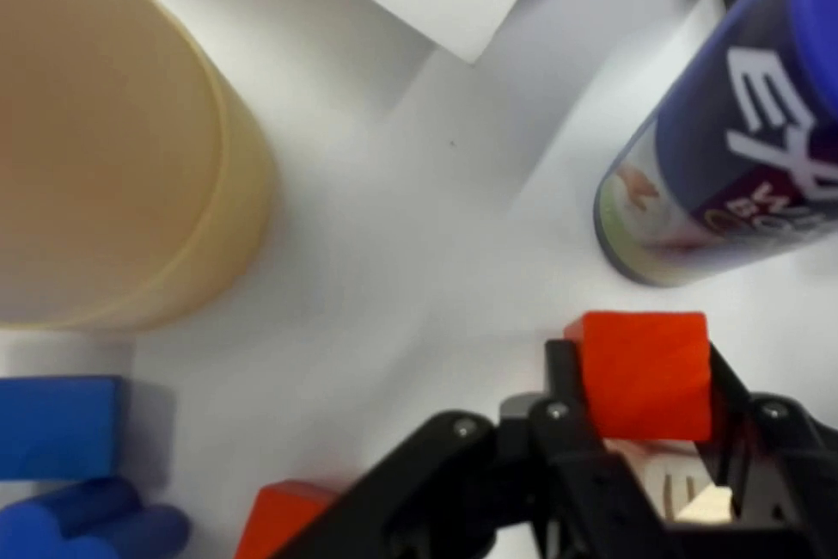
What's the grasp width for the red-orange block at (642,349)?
0.029 m.
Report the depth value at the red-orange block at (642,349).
0.149 m.
